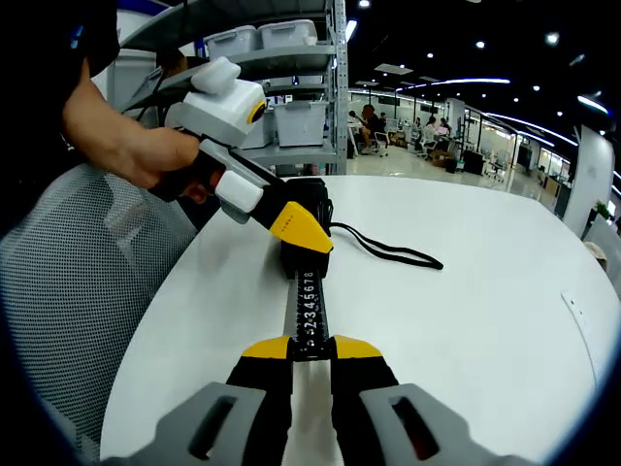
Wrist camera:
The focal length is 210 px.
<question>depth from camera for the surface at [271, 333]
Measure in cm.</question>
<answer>Looks like 15.3 cm.</answer>
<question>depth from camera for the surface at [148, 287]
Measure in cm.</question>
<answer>Looks like 19.6 cm.</answer>
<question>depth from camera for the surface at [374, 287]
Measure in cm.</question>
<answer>Looks like 19.3 cm.</answer>
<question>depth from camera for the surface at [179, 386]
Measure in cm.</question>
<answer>Looks like 10.2 cm.</answer>
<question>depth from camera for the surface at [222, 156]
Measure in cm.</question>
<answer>Looks like 14.9 cm.</answer>
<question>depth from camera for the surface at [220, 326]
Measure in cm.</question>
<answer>Looks like 15.6 cm.</answer>
